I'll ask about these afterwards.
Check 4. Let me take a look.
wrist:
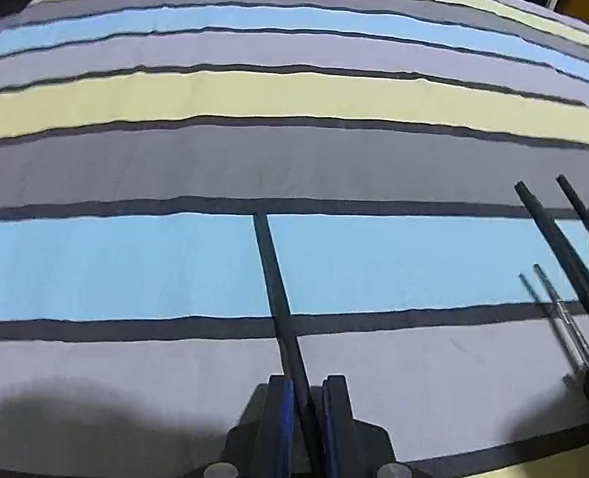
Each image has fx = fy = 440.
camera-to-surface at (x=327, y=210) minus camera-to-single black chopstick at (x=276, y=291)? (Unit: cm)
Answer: about 2.4 centimeters
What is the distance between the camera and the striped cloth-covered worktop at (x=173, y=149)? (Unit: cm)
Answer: about 18.4 centimeters
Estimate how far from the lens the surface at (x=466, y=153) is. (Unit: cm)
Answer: about 20.2 centimeters
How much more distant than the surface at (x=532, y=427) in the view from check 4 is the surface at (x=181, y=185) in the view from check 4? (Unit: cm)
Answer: about 5.0 centimeters
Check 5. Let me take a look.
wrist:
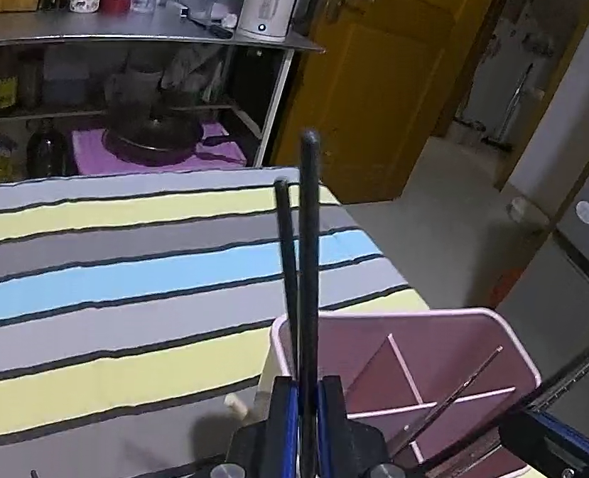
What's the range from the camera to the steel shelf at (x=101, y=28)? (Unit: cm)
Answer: about 94.8 centimeters
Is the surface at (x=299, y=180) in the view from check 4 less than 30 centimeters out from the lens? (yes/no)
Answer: yes
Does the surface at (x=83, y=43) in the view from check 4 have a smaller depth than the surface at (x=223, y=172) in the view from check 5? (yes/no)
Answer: yes
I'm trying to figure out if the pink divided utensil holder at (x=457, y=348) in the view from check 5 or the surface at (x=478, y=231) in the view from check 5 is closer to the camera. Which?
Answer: the pink divided utensil holder at (x=457, y=348) in the view from check 5
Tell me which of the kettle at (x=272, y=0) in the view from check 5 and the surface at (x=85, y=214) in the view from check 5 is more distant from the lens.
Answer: the kettle at (x=272, y=0) in the view from check 5
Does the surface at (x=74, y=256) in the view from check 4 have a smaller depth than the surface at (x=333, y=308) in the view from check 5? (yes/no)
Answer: yes
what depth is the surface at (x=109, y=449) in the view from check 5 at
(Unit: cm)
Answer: about 24.5 centimeters
